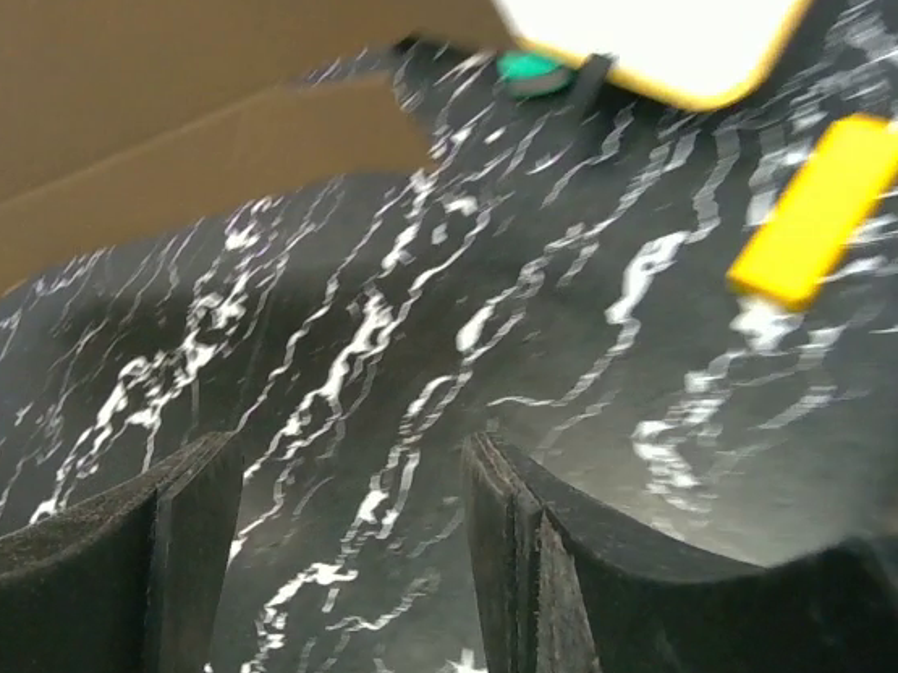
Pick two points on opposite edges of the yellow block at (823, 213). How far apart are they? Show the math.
Physical size ≈ 3.1 cm
Opposite edges: (787, 188), (851, 232)
Size in the image = √((851 − 787)² + (232 − 188)²) = 78 px
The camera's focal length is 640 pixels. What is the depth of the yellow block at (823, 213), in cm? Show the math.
Distance from the camera = focal length × physical size / size in the image = 640 × 3.1 / 78 = 25.4 cm
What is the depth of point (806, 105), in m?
0.295
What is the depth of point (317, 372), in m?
0.351
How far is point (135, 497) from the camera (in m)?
0.098
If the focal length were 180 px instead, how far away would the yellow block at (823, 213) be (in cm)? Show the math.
Distance from the camera = focal length × physical size / size in the image = 180 × 3.1 / 78 = 7.2 cm
